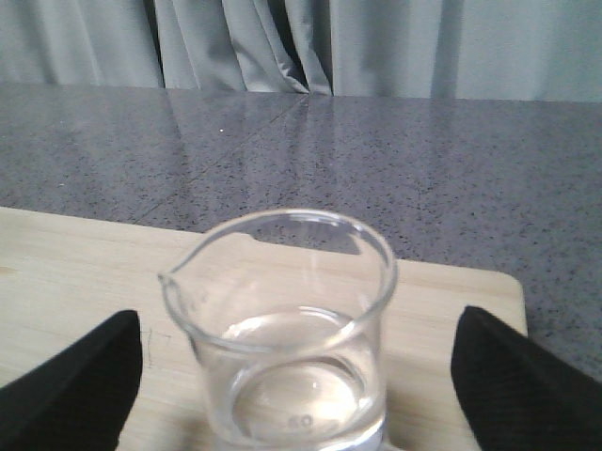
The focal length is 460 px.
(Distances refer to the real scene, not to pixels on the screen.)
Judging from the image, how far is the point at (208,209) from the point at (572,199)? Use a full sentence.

A string stretched from the point at (208,209) to the point at (572,199) would measure 219 mm.

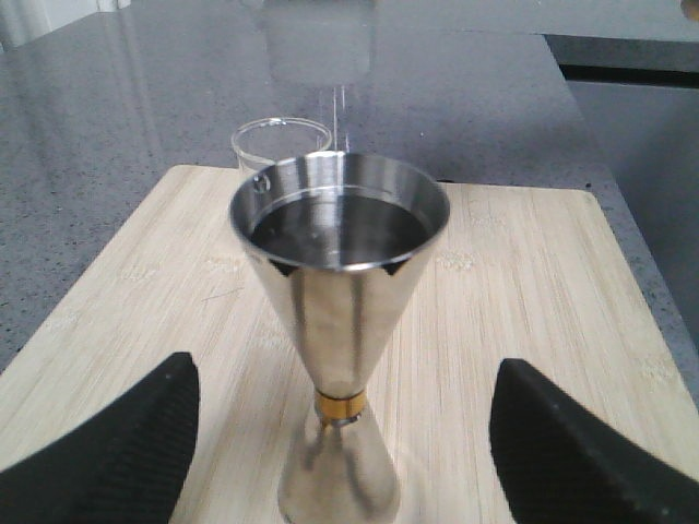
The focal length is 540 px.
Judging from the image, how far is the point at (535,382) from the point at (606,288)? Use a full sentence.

A string stretched from the point at (535,382) to the point at (606,288) would measure 191 mm.

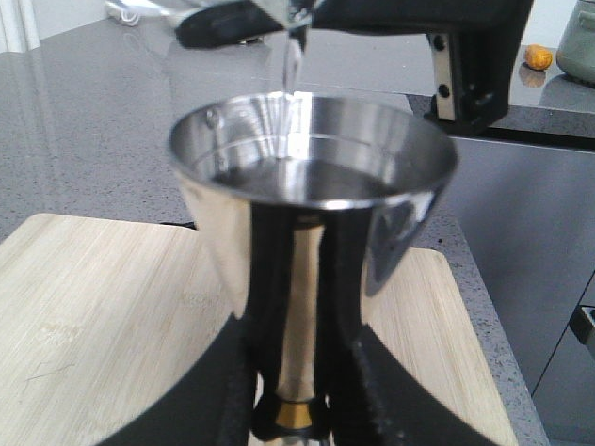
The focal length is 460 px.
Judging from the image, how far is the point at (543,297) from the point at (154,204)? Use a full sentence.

A string stretched from the point at (543,297) to the point at (154,204) would measure 790 mm.

